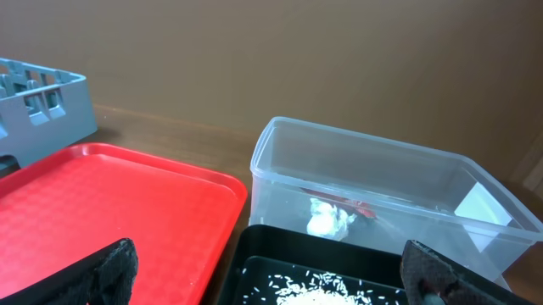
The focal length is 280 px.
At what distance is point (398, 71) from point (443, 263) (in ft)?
1.79

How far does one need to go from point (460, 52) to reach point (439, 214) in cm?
39.6

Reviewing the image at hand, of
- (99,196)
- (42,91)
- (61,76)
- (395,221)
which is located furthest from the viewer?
(61,76)

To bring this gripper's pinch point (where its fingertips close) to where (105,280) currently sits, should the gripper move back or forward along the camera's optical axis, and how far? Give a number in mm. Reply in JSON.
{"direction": "back", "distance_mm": 18}

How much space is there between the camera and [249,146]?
0.56 metres

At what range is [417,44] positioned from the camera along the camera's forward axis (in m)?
0.52

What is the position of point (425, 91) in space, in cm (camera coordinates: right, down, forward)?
(31.5, -12.3, 55.0)

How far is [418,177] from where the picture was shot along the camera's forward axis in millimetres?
444

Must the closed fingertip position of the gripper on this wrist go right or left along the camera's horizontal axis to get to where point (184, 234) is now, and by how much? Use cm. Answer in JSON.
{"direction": "left", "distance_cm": 10.2}

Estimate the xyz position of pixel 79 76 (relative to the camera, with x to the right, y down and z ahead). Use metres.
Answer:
(-0.340, -0.135, 0.489)

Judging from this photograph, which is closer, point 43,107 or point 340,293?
point 340,293

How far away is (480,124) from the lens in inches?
22.28

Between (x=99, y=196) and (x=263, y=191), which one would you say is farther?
(x=99, y=196)

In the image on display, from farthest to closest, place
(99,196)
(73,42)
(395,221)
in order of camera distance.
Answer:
(73,42) > (99,196) > (395,221)

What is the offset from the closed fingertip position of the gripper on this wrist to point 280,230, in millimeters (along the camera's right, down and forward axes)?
(13, 53, 213)

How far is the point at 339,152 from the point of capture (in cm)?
44.8

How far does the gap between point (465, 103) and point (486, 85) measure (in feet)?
0.15

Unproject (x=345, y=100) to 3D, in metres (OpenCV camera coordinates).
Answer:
(0.161, -0.108, 0.578)

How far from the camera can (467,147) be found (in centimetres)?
59.2

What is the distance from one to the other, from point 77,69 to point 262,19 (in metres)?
0.43

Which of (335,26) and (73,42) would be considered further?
(73,42)

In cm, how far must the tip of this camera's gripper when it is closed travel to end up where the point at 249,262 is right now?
23.5

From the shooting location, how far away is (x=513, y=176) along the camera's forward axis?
1.988ft

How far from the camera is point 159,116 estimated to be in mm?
634

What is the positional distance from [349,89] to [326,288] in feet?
1.32

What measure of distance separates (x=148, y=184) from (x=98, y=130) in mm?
216

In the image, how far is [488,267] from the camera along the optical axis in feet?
1.00
